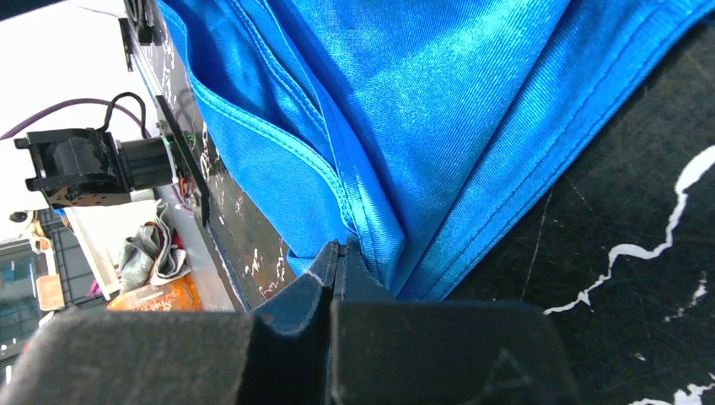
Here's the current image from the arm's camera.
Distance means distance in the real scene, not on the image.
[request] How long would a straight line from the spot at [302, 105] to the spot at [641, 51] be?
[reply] 0.124 metres
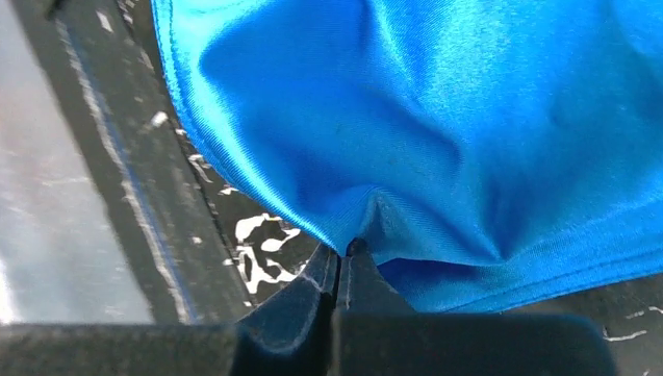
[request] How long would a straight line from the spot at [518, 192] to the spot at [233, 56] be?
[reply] 0.107 metres
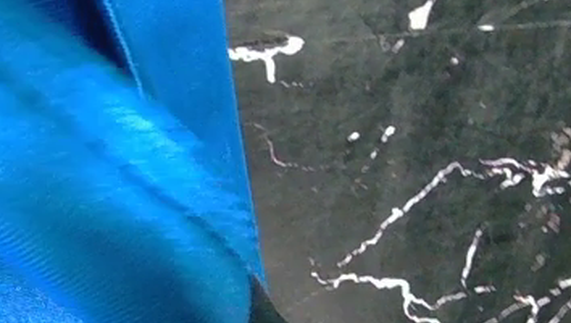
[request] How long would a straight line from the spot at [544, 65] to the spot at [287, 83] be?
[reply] 0.065 metres
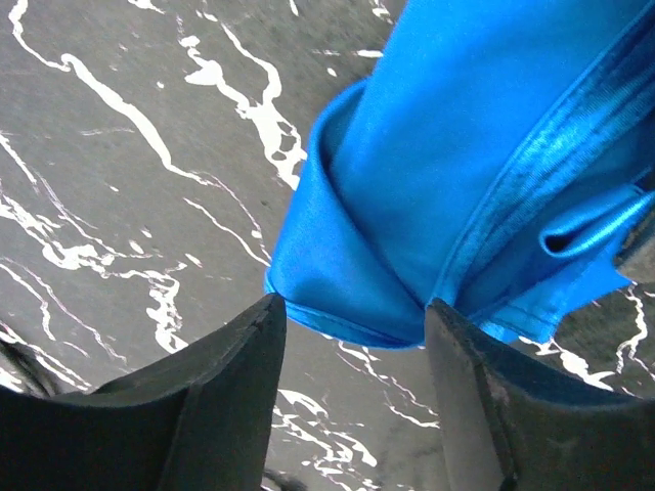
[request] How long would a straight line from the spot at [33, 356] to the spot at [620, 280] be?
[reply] 0.326 metres
